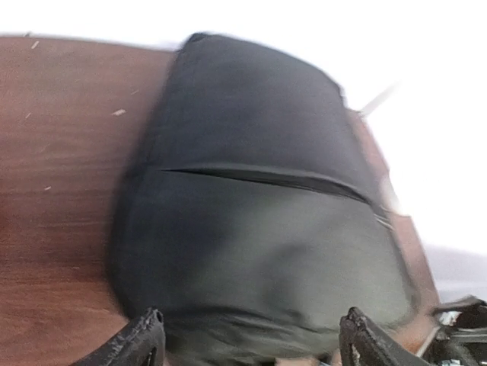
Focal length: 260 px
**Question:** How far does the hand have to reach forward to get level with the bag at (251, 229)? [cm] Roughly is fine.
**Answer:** 9 centimetres.

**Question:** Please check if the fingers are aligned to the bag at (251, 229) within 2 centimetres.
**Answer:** Yes.

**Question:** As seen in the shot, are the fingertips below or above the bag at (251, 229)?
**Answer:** Below.

